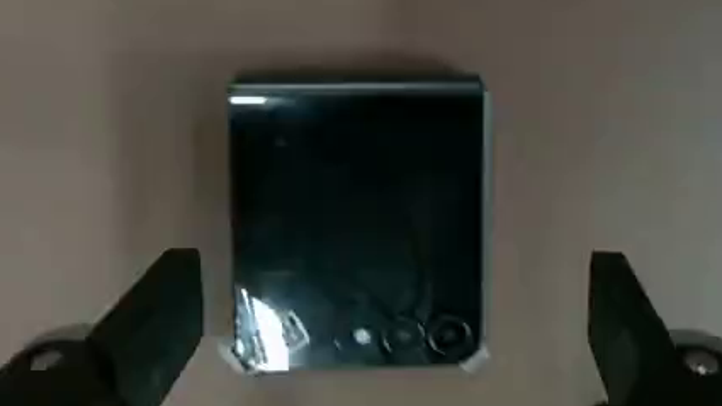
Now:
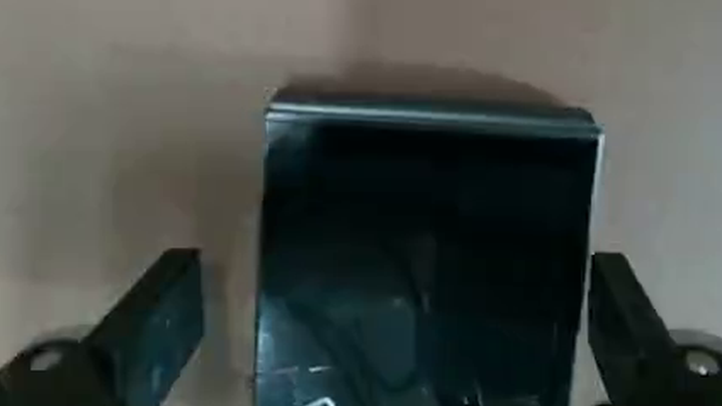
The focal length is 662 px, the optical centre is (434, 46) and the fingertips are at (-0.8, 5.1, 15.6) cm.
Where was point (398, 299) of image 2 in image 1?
[342, 233]
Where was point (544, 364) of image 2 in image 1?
[460, 278]
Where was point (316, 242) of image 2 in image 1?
[275, 190]
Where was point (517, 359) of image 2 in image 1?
[438, 275]
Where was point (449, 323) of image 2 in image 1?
[383, 247]
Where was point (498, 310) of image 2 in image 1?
[419, 236]
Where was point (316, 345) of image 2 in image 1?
[282, 274]
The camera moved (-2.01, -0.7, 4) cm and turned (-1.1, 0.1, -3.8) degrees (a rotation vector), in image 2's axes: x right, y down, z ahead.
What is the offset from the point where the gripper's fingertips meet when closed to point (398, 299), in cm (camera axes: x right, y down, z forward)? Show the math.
In image 1: (342, 233)
Lens distortion: small
Without the rotation = (342, 233) rotated by (1.1, -0.1, 3.8) degrees = (330, 213)
Disparity in y = 213 - 299 = -86 px
Pixels from centre = 213 - 46 = 167 px
Depth = (focal length · move down - pixels from centre · move ahead) / disparity = (662 · (-0.7) - 167 · 4) / (-86) = (-463.4 - 668) / (-86) = -1131.4 / (-86) = 13.2 cm
Right of the camera = (x - centre x) · depth / focal length = (398 - 434) · 13.2 / 662 = -0.7 cm
Down from the camera = (y - centre y) · depth / focal length = (299 - 46) · 13.2 / 662 = 5.0 cm
From the fingertips = (right, down, depth) - fingertips = (-0.7, 5.0, 13.2) - (-0.8, 5.1, 15.6) = (0.1, -0.1, -2.4) cm
If I closed now, would that point be between the fingertips? yes
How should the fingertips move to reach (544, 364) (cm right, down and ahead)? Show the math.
In image 1: (460, 278)
Lens distortion: small
Without the rotation = (460, 278) rotated by (1.1, -0.1, 3.8) degrees = (444, 265)
Disparity in x = 444 - 544 = -100 px
Pixels from centre = 444 - 434 = 10 px
Depth = (focal length · move right - pixels from centre · move ahead) / disparity = (662 · (-2.01) - 10 · 4) / (-100) = (-1330.62 - 40) / (-100) = -1370.62 / (-100) = 13.7 cm
Right of the camera = (x - centre x) · depth / focal length = (544 - 434) · 13.7 / 662 = 2.3 cm
Down from the camera = (y - centre y) · depth / focal length = (364 - 46) · 13.7 / 662 = 6.6 cm
From the fingertips = (right, down, depth) - fingertips = (2.3, 6.6, 13.7) - (-0.8, 5.1, 15.6) = (3.1, 1.5, -1.9) cm
If I closed now, would that point be between the fingertips? maybe
